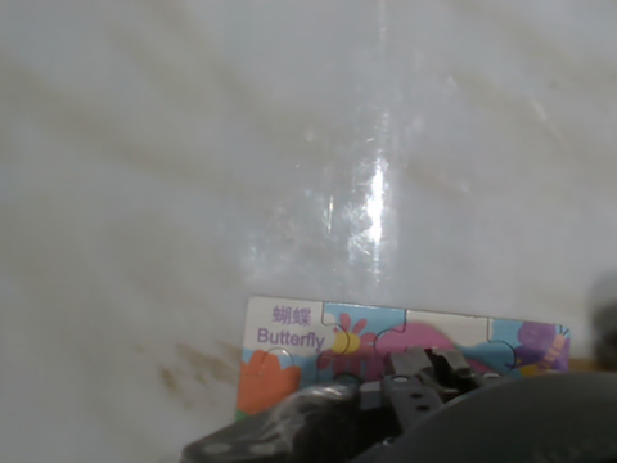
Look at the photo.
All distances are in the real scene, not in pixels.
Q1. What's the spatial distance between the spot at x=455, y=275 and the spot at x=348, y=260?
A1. approximately 4.1 cm

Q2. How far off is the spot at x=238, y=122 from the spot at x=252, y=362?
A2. approximately 9.3 cm

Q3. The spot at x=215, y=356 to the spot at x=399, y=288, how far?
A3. approximately 7.5 cm

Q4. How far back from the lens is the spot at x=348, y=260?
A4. approximately 22.3 cm

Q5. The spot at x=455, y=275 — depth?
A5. approximately 22.0 cm

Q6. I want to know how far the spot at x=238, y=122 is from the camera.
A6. approximately 23.1 cm

